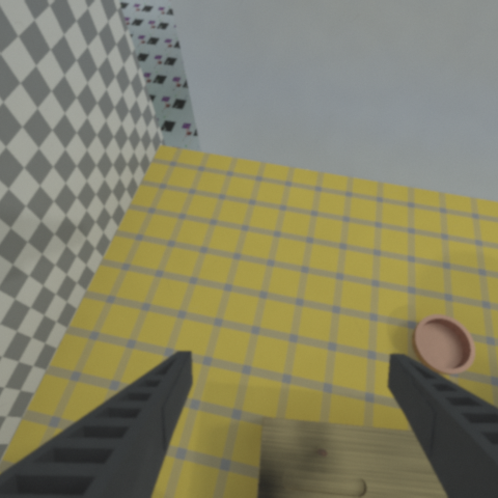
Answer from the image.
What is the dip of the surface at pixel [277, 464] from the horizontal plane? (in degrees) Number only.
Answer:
0
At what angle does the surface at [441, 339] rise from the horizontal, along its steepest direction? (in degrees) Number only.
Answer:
0
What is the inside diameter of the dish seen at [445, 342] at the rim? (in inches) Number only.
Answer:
1.8
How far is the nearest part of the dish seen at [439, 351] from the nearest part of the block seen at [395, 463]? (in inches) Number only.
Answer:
1.9
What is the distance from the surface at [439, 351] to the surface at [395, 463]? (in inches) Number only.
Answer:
4.4
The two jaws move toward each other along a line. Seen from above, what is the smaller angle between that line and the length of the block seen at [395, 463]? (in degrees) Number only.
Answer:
4
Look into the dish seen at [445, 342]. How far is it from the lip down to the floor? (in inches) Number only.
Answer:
0.4
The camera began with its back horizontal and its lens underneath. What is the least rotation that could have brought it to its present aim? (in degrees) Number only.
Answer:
29
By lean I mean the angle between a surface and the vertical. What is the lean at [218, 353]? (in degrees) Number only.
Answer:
90
